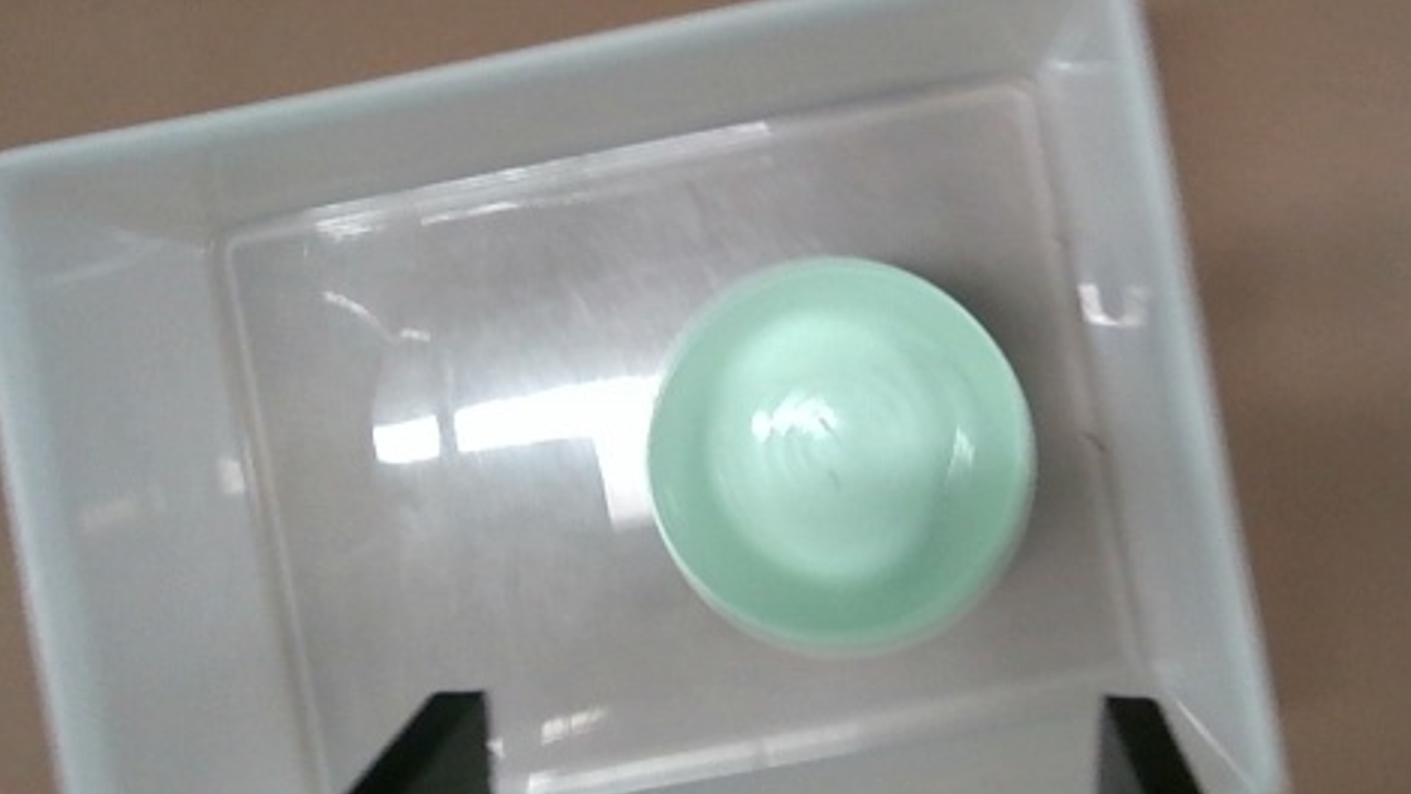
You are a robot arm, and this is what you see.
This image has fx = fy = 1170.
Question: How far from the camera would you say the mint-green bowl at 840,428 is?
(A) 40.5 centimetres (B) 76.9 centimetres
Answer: (A) 40.5 centimetres

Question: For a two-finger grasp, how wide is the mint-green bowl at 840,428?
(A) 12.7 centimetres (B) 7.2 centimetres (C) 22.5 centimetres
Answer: (A) 12.7 centimetres

